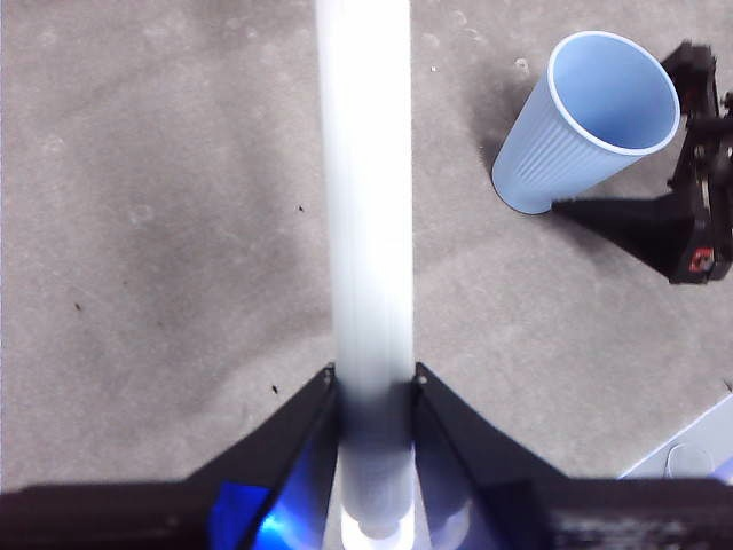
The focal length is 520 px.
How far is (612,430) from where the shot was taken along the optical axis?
34.5 centimetres

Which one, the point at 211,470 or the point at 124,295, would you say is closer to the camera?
the point at 211,470

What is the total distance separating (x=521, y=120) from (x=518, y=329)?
13.6 cm

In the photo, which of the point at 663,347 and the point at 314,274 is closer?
the point at 314,274

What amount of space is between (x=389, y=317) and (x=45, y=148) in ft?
1.038

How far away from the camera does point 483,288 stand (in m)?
0.360

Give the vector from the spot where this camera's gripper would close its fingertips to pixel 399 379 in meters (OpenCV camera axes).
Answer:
(0.005, -0.004, -0.018)

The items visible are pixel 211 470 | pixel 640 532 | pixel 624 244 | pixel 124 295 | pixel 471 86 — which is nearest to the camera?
pixel 640 532

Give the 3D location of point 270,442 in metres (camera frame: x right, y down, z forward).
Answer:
(-0.018, 0.029, 0.091)

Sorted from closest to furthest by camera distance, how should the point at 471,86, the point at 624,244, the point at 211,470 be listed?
the point at 211,470 < the point at 624,244 < the point at 471,86

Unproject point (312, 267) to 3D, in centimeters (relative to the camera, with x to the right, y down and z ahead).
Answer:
(-4.1, -0.6, 33.9)

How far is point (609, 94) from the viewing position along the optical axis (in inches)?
12.97

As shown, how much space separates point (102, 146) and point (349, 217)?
295 mm

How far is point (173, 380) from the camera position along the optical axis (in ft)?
0.985

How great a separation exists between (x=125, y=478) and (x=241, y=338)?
9.5cm

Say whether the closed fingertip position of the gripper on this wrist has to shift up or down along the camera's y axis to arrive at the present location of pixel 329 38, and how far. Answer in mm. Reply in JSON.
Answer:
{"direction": "up", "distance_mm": 73}

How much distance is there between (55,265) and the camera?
0.308 metres

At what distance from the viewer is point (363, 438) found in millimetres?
117

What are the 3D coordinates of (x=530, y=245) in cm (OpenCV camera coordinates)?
(11.3, -2.2, 37.8)

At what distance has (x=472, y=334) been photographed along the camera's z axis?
1.139ft

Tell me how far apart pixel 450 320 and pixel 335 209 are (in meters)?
0.249

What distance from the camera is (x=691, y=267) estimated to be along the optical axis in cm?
30.0

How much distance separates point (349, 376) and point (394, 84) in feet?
0.203

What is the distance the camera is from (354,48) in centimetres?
9.9

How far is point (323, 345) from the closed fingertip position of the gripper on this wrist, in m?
0.195

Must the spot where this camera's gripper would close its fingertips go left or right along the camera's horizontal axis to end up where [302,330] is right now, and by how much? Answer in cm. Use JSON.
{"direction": "left", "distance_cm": 4.5}
